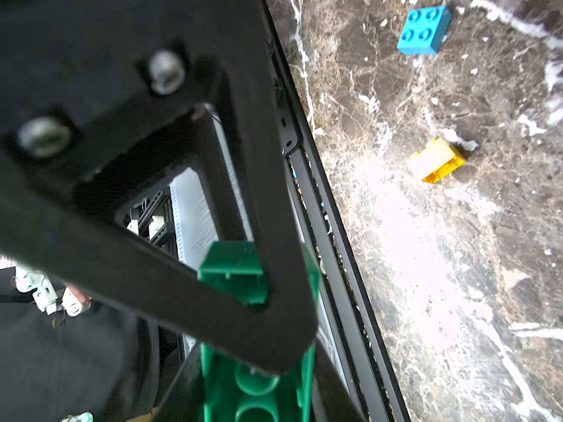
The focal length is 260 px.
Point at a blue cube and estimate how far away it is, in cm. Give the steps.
Location: (428, 22)
Edge pixels: (405, 22), (442, 37)
Apparent size = √((442 - 405)² + (37 - 22)²) = 40 px
Real size ≈ 3.6 cm
Distance from the camera = focal length · real size / apparent size = 260 · 3.6 / 40 = 23.4 cm
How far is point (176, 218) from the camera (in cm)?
73.3
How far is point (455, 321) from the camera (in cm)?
22.9
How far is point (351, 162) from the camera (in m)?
0.32
